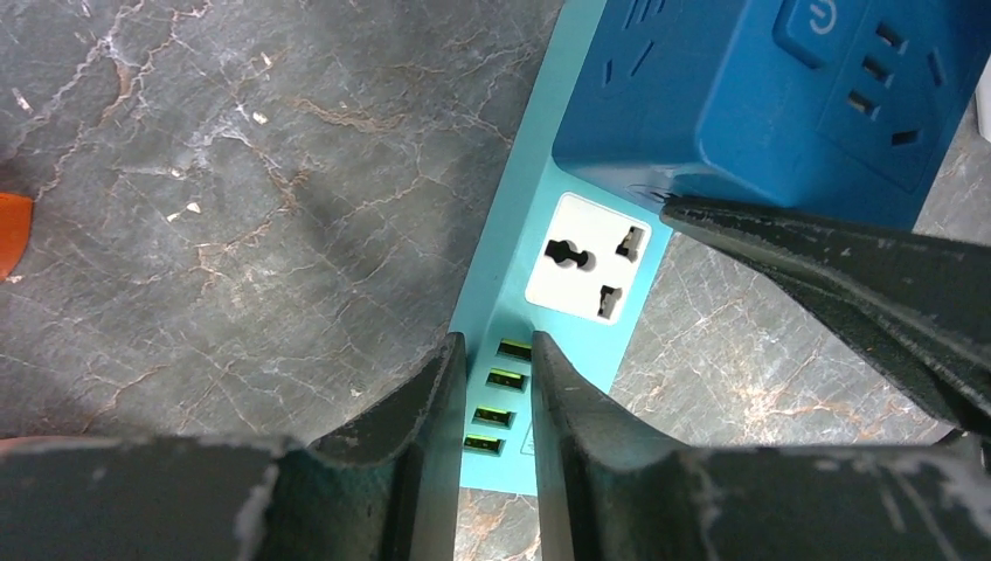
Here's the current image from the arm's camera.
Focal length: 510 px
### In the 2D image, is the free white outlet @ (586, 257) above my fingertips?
yes

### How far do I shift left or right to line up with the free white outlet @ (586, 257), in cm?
2.6 centimeters right

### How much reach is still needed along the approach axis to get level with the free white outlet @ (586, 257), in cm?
1.7 centimeters

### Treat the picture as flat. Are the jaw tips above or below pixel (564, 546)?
above

